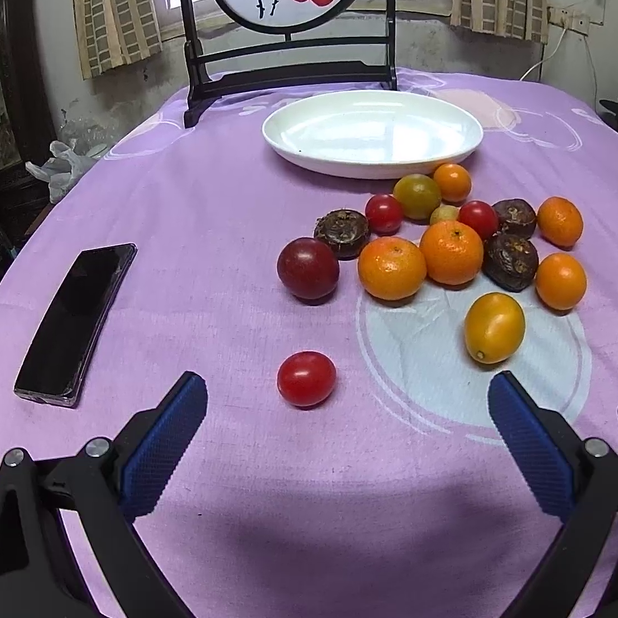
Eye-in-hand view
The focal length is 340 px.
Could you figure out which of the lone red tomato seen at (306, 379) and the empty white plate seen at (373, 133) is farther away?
I think the empty white plate.
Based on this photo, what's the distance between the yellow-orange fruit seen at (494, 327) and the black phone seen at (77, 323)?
Close to 287 mm.
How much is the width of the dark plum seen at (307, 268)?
Just about 37 mm.
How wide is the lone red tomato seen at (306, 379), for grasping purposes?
roughly 30 mm
